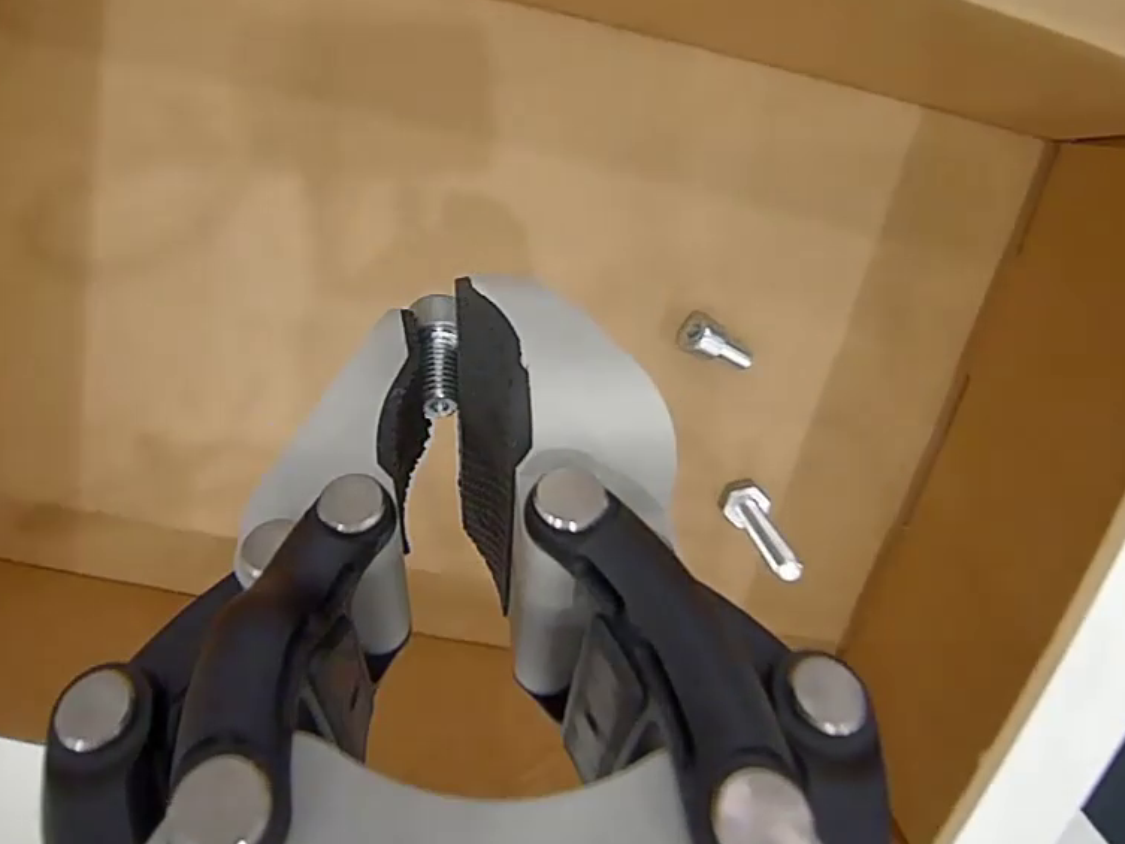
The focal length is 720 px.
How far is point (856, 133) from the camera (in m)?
0.20
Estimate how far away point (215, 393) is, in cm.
22.3
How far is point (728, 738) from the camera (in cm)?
6.3
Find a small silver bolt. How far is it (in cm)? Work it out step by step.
Location: (698, 335)
Edge pixels: (682, 324), (751, 365)
Size in pixels = √((751 - 682)² + (365 - 324)²) = 80 px
Physical size ≈ 2.4 cm
Depth = focal length · physical size / size in pixels = 720 · 2.4 / 80 = 21.6 cm
